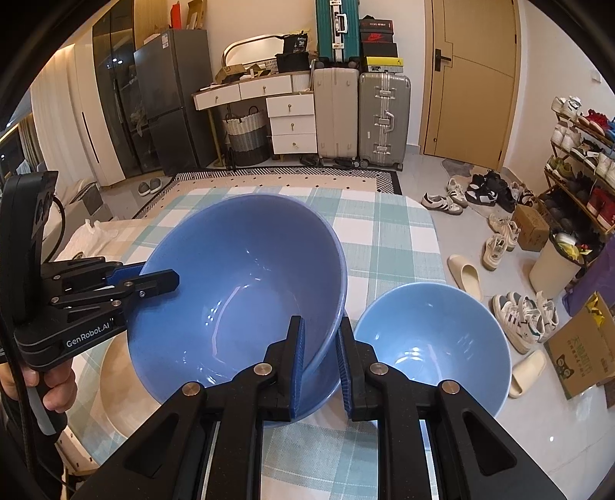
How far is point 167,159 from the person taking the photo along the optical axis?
2.008m

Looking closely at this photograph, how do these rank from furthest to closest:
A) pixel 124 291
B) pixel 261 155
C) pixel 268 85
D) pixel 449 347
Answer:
pixel 261 155
pixel 268 85
pixel 449 347
pixel 124 291

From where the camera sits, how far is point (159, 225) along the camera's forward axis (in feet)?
1.868

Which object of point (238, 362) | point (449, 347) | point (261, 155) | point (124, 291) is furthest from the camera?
point (261, 155)

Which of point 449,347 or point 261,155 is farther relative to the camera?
point 261,155

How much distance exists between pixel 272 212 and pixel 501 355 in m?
0.291

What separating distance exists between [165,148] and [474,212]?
115.90 inches

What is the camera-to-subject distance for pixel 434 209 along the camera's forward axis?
1.408 meters

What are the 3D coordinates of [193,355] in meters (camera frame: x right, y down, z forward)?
(-0.111, 0.079, 0.178)

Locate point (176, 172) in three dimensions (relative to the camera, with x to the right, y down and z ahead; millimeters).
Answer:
(-1573, -1046, 2126)

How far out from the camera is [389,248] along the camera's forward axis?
1.481 feet

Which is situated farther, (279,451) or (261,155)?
(261,155)

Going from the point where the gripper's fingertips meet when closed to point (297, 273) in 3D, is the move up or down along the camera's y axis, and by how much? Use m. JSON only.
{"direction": "up", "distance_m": 0.030}

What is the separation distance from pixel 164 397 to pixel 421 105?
2.776 metres

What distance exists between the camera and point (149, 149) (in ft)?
6.615

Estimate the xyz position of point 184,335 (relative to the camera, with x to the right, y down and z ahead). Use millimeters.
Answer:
(-124, 64, 187)

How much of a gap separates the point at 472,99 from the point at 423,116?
61.7 cm

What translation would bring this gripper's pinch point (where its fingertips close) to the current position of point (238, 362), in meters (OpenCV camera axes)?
(-0.071, 0.048, 0.058)

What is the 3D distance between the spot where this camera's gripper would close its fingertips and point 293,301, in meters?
0.077

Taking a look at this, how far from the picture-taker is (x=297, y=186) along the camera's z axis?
5.501ft

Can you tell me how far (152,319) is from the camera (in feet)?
0.555

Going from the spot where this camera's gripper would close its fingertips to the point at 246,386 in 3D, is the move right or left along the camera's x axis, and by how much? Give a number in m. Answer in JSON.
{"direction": "left", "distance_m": 0.024}

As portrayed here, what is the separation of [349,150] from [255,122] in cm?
87.5

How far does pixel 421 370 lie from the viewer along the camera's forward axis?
266 mm

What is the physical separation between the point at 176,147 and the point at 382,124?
78.77 inches

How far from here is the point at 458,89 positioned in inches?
61.10

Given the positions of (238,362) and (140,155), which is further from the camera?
(140,155)
